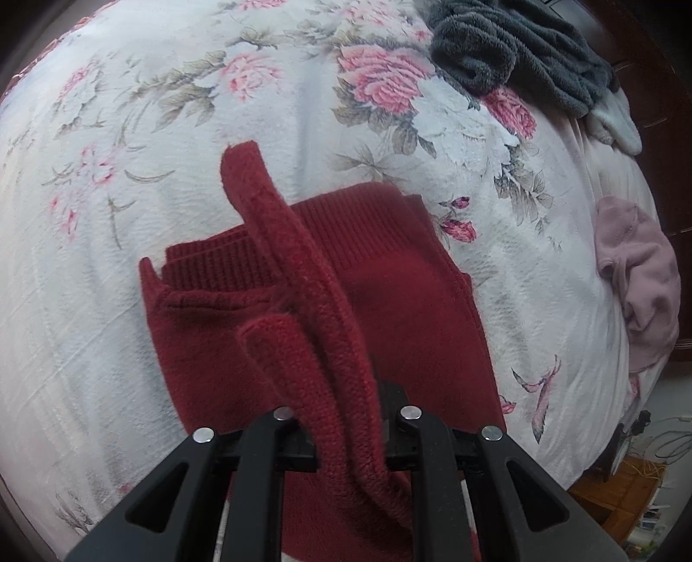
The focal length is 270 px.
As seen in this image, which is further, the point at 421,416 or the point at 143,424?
the point at 143,424

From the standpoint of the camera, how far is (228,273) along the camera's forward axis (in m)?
0.199

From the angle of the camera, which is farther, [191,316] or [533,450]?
[533,450]

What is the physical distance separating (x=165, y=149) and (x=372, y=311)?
0.280m

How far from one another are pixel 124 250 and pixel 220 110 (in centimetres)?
18.4

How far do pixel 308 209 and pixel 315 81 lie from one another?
6.78 inches

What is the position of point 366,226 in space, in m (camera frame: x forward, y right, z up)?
(0.230, 0.018, 0.059)

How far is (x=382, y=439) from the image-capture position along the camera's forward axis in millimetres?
72

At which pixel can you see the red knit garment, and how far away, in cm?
(389, 303), 22.1 cm

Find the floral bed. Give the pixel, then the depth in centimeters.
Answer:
[173,130], 21.1 centimeters

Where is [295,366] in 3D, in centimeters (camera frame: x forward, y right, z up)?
(7.6, -1.5, -2.2)

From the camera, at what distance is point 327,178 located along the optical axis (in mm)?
232

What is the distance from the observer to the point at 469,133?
25.7cm

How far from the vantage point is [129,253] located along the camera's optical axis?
0.197m

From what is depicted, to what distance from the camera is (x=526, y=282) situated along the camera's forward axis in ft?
0.854

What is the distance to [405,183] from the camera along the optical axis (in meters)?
0.241

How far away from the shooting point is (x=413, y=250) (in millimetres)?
235

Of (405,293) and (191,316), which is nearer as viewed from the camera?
(191,316)

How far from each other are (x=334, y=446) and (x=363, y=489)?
0.019 m
